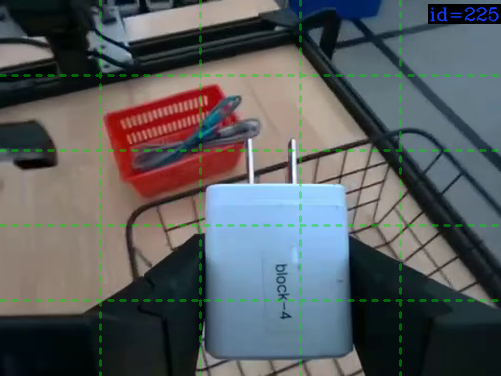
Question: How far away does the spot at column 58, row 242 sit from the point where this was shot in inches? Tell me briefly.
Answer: Depth: 14.4 inches.

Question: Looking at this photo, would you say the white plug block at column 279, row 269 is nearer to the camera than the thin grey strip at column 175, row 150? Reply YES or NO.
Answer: YES

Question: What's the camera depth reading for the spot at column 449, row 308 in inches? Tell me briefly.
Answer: Somewhere near 2.4 inches.

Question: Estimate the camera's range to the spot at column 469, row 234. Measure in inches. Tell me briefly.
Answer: I'd say 14.7 inches.

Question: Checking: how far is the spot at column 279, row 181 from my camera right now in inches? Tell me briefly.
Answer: Estimated at 16.8 inches.

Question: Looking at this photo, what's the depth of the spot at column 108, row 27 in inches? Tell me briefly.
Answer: Looks like 21.2 inches.

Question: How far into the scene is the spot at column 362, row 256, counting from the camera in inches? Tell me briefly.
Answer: Around 3.4 inches.

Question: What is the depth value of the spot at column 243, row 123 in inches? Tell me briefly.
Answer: Around 15.2 inches.

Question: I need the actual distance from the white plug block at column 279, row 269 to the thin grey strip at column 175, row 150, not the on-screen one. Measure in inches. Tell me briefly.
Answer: I get 12.8 inches.

